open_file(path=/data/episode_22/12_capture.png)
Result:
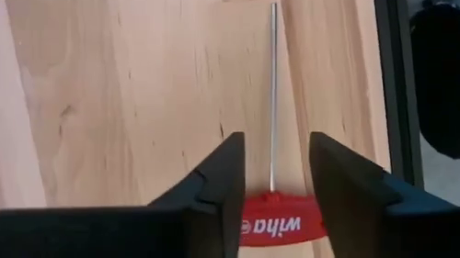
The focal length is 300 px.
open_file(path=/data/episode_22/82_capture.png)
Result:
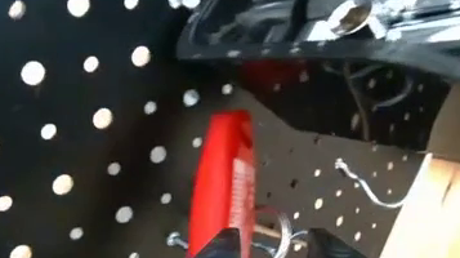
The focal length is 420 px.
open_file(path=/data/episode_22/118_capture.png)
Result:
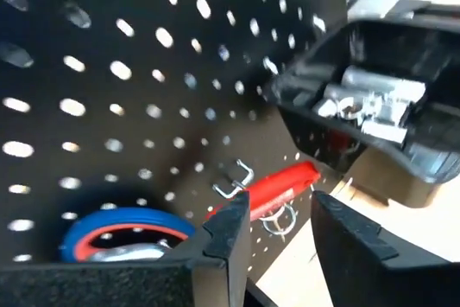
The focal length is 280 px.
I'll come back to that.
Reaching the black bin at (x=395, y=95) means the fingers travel 8.3 cm to the right, 3.1 cm up and 9.7 cm forward.
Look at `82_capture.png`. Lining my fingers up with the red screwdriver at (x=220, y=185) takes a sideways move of 1.8 cm to the left.
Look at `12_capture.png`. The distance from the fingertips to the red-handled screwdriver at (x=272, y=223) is 5.9 cm.
